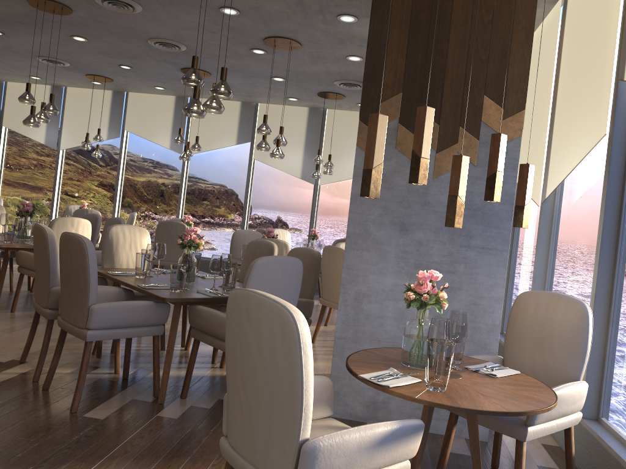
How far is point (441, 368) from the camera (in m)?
1.943
